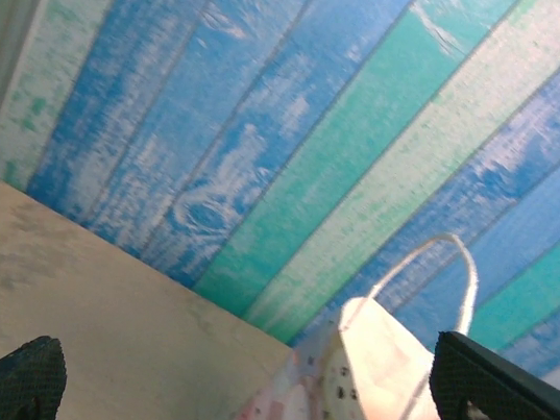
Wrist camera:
> How far above or below the gripper's pointing line does the bag at (x=372, y=381) sit in the in-hand camera?
down by 19.6 centimeters
> Along the line the hand is pointing, how far ahead of the fingertips does the bag at (x=372, y=381) lie?
16.1 centimeters
> In the photo, does the bag at (x=372, y=381) appear to the left of the hand? (yes/no)
no
